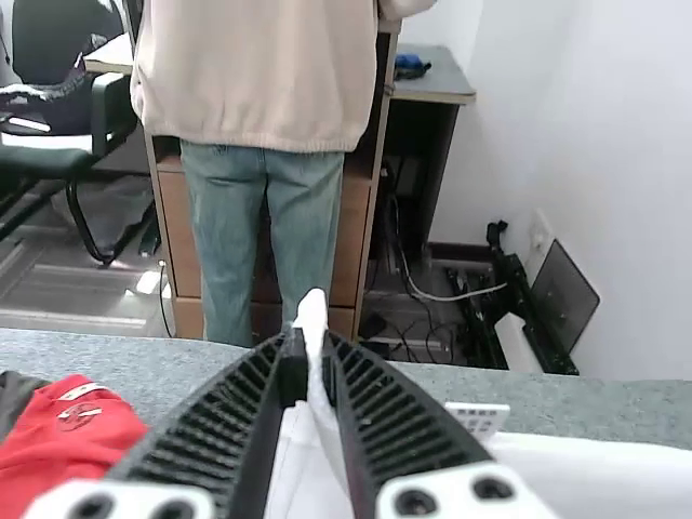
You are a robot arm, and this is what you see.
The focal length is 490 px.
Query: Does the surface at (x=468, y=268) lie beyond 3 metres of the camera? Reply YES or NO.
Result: NO
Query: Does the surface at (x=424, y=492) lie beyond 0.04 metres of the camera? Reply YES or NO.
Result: YES
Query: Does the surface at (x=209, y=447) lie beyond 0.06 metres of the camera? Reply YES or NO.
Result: YES
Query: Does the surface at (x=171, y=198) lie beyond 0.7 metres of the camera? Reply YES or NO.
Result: YES
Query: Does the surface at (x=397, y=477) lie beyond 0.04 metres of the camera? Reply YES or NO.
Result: YES
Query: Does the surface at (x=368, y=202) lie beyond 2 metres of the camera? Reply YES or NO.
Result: NO
